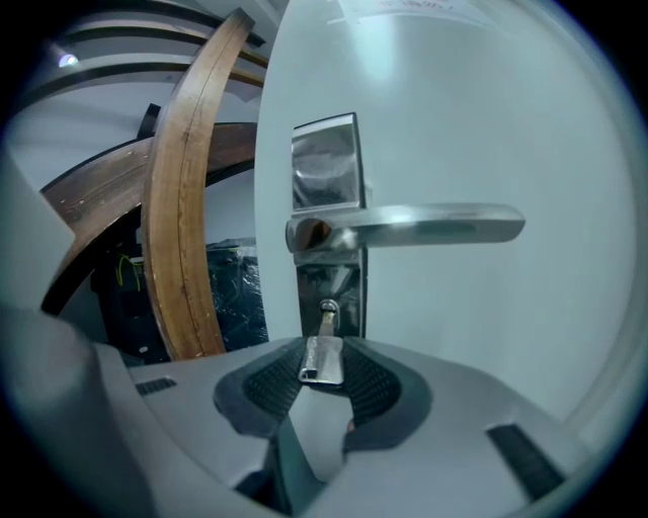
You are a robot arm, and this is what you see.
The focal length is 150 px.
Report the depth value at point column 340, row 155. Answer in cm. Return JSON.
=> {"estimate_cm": 12.0}
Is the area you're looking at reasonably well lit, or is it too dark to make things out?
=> Reasonably well lit
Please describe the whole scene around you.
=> A pale door with a shiny metal lock plate and lever handle fills most of the view, and a key sits in the lock between my gripper's fingers. To the left are curved-looking wooden beams, with dark items and something wrapped in shiny plastic behind them. The wide lens bends the straight lines and leaves the corners black.
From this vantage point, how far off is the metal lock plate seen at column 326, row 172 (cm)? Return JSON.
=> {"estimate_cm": 12.6}
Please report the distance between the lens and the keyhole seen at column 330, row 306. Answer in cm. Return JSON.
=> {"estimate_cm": 14.0}
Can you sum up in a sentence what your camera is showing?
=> My gripper is at a key in the lock of a pale door, just below a metal lever handle.
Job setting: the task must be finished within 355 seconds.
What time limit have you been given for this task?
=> I have been given 355 seconds to finish the task.
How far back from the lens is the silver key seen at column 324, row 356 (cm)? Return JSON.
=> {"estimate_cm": 9.5}
